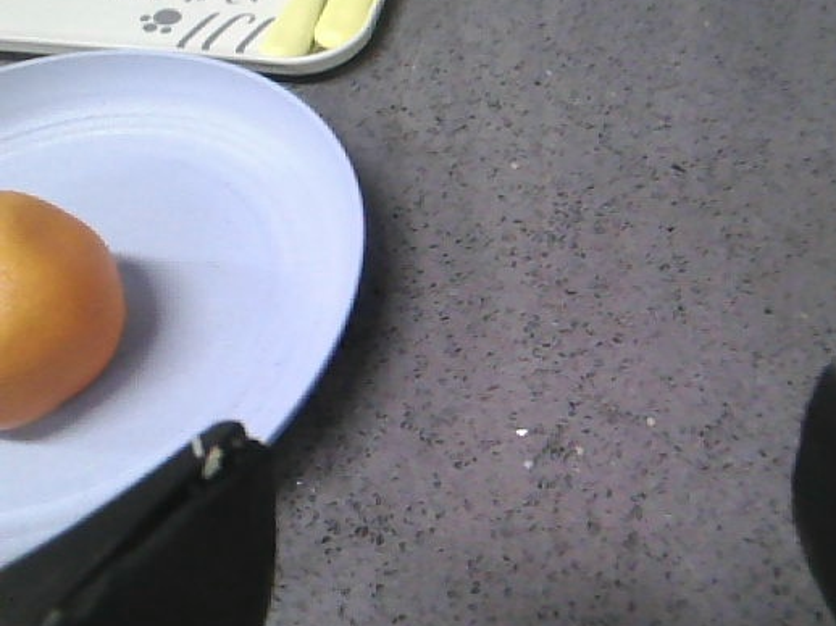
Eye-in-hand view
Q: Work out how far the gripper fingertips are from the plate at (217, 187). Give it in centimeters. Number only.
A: 24.4
